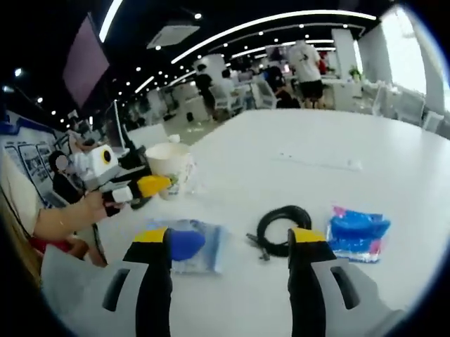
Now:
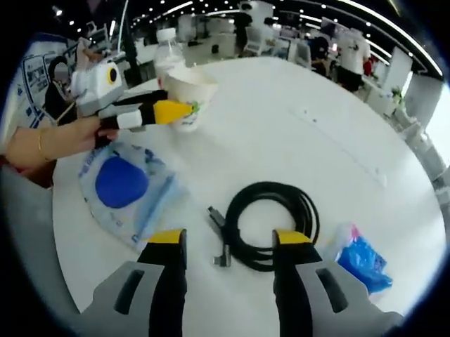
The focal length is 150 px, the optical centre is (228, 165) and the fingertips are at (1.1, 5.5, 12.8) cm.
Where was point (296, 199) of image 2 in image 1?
[294, 211]
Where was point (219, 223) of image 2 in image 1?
[255, 240]
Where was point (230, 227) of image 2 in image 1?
[262, 238]
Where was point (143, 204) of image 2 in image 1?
[206, 248]
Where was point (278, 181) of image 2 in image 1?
[280, 207]
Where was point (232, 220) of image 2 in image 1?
[261, 236]
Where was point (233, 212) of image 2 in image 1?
[261, 231]
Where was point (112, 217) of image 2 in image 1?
[187, 264]
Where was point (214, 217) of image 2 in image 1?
[251, 238]
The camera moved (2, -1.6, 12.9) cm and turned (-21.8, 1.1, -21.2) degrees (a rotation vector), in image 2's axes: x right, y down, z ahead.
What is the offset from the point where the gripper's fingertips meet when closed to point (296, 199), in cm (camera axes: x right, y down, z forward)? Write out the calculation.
Same point in image 1: (294, 211)
Lens distortion: too large to triangulate
Depth ≈ 16.5 cm
Right of the camera ≈ 8.3 cm
Down from the camera ≈ 4.1 cm
From the fingertips = (right, down, depth) - fingertips = (8.3, 4.1, 16.5) - (1.1, 5.5, 12.8) = (7.2, -1.4, 3.7) cm
If I closed now, would that point be between the fingertips? no
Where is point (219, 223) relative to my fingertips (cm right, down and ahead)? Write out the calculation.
Same point in image 1: (255, 240)
Lens distortion: too large to triangulate
Depth ≈ 14.1 cm
Right of the camera ≈ -0.9 cm
Down from the camera ≈ 5.8 cm
From the fingertips = (right, down, depth) - fingertips = (-0.9, 5.8, 14.1) - (1.1, 5.5, 12.8) = (-2.0, 0.3, 1.3) cm
If I closed now, would that point be between the fingertips? maybe
